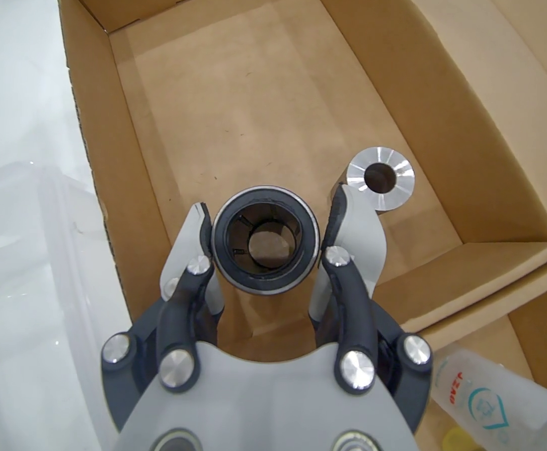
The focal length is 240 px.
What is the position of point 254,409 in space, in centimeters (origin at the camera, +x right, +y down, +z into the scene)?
(-0.4, 4.0, 5.4)

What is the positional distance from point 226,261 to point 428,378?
0.081 m

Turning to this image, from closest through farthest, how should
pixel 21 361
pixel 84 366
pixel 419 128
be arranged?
1. pixel 84 366
2. pixel 419 128
3. pixel 21 361

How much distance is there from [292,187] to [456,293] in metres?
0.120

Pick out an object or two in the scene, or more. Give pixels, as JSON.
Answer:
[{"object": "black ring-shaped bearing", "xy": [294, 269]}]

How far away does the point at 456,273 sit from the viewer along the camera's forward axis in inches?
5.14

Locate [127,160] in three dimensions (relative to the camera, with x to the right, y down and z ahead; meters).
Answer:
(-0.104, -0.046, 0.165)

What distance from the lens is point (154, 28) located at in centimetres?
20.6

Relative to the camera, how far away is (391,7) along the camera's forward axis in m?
0.139

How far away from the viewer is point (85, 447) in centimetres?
17.6

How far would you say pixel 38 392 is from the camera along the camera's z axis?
0.182m

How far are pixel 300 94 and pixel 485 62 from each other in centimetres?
12.8

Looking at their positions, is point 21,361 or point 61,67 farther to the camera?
point 61,67

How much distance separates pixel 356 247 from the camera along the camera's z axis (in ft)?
0.317

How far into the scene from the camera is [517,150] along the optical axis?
0.113m

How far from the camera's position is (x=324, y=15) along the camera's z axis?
7.77 inches

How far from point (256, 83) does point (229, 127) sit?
4.6 centimetres

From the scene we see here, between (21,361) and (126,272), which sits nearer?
(126,272)
